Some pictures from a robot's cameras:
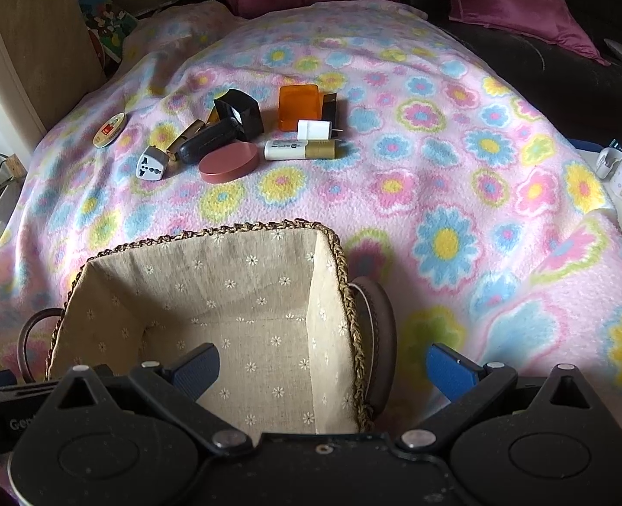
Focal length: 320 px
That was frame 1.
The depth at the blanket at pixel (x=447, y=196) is 29.6 centimetres.
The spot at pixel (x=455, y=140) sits 35.4 centimetres from the camera.
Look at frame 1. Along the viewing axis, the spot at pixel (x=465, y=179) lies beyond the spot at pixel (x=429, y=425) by 24.9 centimetres.
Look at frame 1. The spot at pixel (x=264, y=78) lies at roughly 46.9 centimetres from the camera.
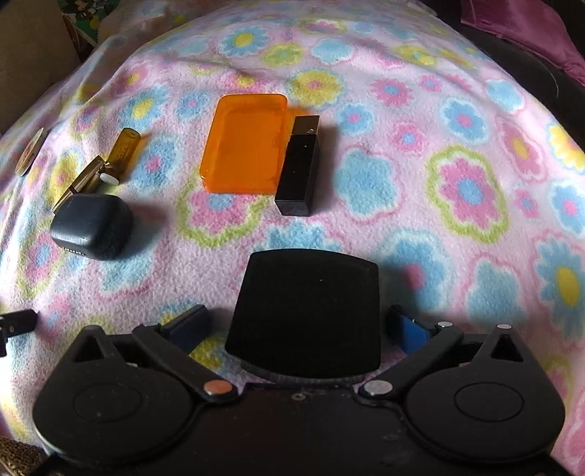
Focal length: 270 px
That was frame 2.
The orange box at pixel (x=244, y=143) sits 18.6 centimetres from the camera.
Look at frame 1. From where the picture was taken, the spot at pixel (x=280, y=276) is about 25.7 centimetres away.
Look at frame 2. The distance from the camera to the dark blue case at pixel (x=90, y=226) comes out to 14.7 centimetres.
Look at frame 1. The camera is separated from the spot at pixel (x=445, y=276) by 25.6 centimetres.
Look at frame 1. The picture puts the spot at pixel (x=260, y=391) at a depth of 24.8 centimetres.
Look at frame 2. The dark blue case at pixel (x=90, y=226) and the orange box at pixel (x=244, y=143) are 12.6 centimetres apart.
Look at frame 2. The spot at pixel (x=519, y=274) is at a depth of 13.2 centimetres.
